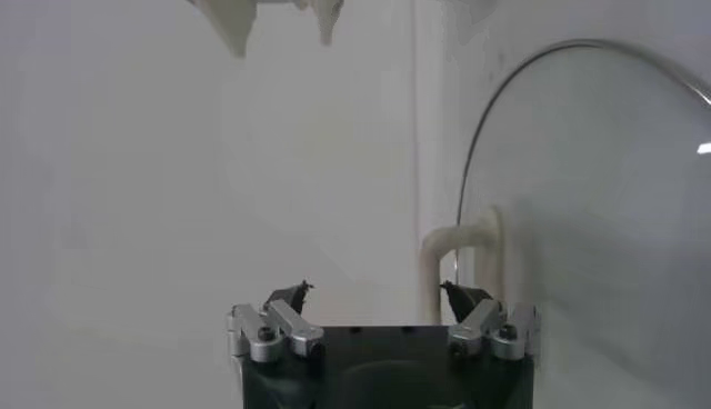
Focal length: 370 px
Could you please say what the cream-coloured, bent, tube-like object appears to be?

It appears to be a handle.

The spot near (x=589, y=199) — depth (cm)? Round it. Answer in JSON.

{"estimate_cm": 18}

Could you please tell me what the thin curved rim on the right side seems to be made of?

Shiny metal

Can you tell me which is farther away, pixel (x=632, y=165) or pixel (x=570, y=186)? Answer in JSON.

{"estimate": "pixel (x=570, y=186)"}

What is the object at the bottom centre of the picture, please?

A robot gripper

